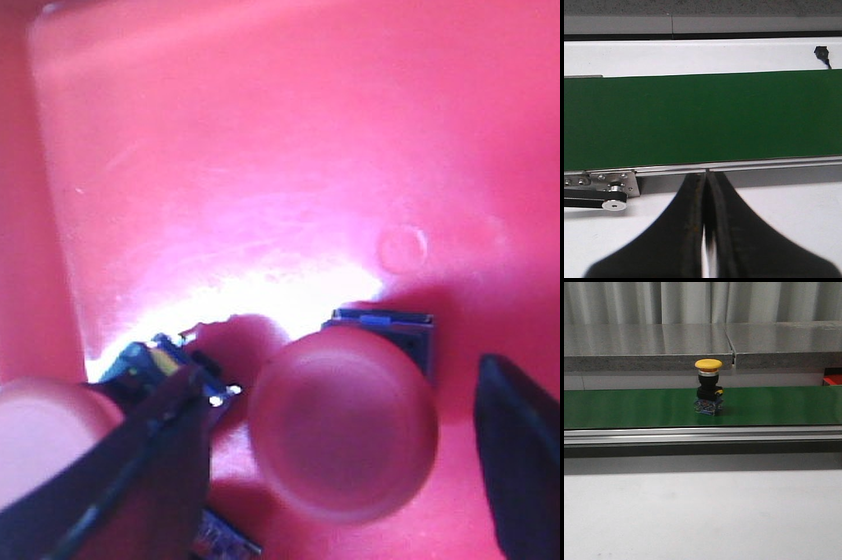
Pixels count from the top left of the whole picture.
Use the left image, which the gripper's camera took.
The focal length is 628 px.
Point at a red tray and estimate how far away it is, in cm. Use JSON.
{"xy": [316, 137], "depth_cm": 20.3}
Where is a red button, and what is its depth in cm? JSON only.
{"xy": [344, 422], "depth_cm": 12.1}
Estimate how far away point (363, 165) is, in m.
0.20
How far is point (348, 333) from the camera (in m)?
0.12
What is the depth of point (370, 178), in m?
0.20
